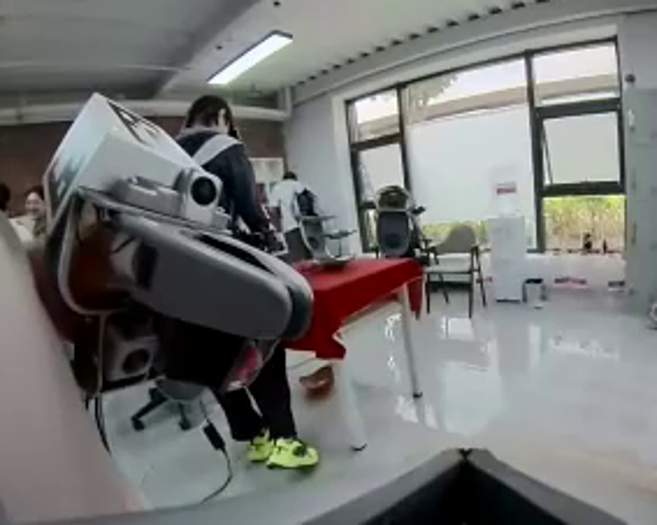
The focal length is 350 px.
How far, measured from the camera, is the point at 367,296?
1.534 meters

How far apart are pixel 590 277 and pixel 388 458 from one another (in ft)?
8.169

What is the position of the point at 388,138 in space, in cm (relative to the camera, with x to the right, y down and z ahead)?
(70.1, -160.4, 444.0)

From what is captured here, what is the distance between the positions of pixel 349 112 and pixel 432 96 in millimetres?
1301

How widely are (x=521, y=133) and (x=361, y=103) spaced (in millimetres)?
2286

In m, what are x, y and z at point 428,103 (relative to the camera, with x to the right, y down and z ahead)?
(1.073, -1.924, 3.940)

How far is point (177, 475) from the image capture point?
1711 mm

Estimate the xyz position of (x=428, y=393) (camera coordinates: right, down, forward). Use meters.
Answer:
(0.535, 0.759, 1.891)

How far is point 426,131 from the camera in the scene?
159.10 inches

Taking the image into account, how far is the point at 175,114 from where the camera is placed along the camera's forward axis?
433.6 cm

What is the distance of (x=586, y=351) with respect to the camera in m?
1.779

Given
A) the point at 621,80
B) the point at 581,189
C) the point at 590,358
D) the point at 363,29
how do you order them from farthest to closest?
the point at 363,29 > the point at 581,189 > the point at 621,80 > the point at 590,358

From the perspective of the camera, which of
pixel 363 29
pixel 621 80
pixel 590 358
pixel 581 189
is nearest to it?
pixel 590 358

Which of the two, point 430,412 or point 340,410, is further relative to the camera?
point 340,410

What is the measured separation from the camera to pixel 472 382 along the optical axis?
1.869 meters

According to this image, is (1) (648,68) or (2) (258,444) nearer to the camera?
(2) (258,444)

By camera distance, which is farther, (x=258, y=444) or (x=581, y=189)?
(x=581, y=189)

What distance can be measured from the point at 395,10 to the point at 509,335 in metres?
3.088

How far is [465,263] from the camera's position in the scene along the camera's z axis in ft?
11.030

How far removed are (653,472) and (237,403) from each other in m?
1.776

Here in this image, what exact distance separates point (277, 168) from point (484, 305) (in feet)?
11.457

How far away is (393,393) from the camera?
1986mm

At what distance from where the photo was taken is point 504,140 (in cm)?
332.0
